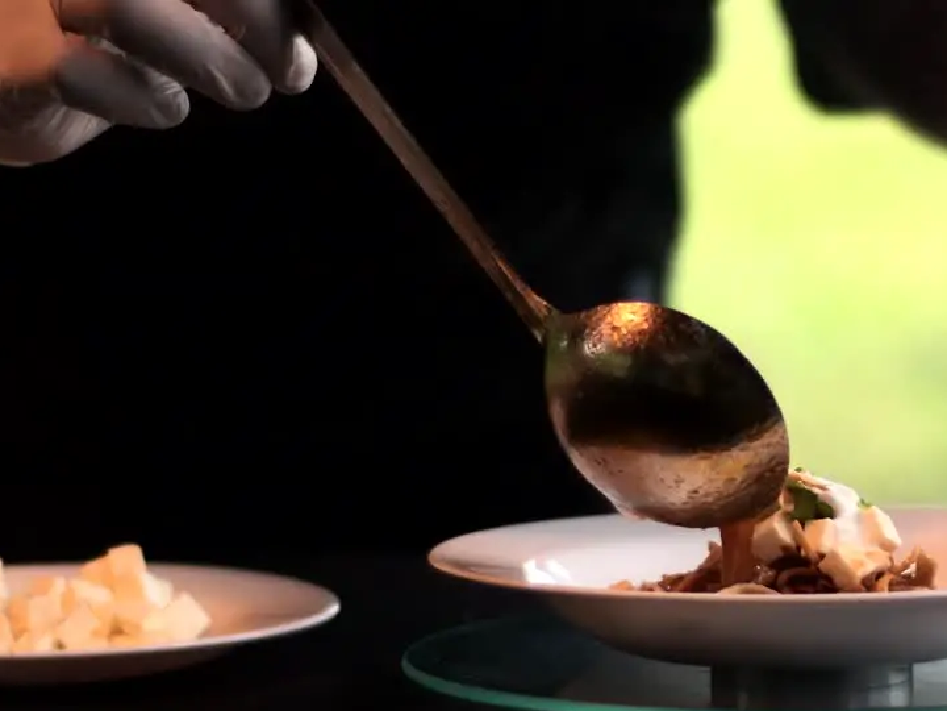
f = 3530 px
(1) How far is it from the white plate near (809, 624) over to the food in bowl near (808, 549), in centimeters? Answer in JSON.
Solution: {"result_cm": 8.6}
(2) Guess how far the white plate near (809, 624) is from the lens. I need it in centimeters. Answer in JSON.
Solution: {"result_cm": 116.1}
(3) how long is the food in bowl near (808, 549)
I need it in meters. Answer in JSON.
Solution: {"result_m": 0.114}
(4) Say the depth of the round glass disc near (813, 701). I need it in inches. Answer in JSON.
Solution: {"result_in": 47.4}
